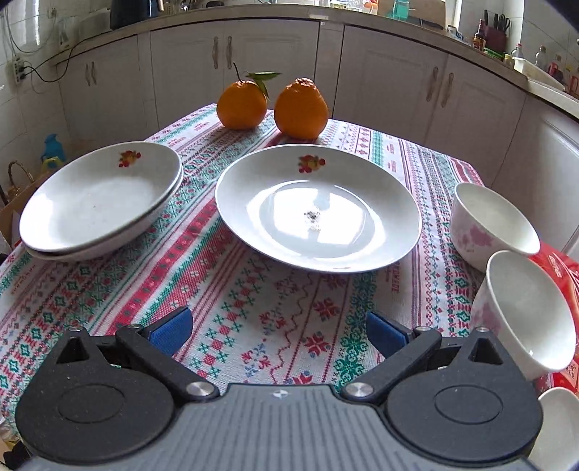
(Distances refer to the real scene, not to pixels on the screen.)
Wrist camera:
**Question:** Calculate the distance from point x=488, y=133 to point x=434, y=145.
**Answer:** about 10.0 inches

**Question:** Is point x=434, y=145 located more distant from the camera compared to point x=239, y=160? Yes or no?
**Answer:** yes

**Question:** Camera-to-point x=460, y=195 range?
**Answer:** about 9.1 inches

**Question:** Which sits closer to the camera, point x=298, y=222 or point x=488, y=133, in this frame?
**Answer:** point x=298, y=222

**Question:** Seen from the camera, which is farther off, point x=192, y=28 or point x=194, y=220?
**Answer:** point x=192, y=28

